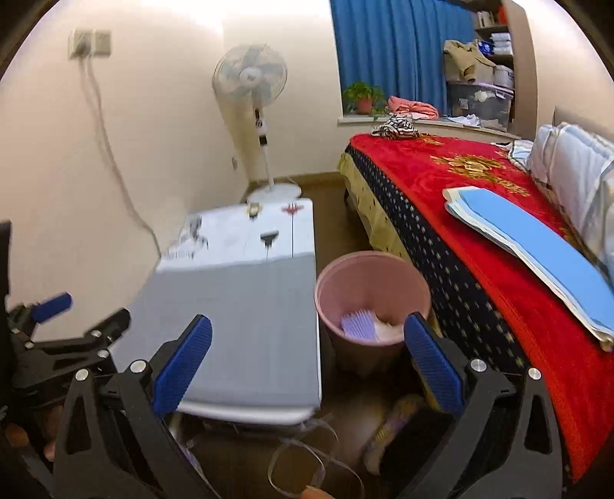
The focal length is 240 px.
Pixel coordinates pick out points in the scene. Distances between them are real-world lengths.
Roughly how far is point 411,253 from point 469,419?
0.52 meters

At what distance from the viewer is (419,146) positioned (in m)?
0.89

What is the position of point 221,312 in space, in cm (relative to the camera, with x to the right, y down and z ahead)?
(-17.7, 12.7, 46.0)

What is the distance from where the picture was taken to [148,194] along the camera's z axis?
1.929ft

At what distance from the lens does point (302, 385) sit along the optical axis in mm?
318

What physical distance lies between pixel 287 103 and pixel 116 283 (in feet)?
5.07

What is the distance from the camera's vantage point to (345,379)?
0.59 meters

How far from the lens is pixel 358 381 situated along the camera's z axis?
1.912 feet

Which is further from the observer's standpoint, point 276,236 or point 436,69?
point 436,69

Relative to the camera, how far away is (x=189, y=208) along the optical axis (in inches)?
33.69

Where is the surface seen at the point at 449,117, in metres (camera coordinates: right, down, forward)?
(1.442, -1.358, 1.764)

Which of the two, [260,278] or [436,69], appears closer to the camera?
[260,278]

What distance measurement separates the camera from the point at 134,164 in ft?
1.67

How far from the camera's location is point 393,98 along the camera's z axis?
68.59 inches

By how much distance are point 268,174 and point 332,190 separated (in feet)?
1.60

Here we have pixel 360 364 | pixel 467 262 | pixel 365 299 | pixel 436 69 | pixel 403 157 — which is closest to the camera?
pixel 467 262

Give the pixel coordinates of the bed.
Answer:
[462, 246]

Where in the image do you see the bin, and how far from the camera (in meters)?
(368,282), 0.598 meters

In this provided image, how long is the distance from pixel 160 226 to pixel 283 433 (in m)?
0.71
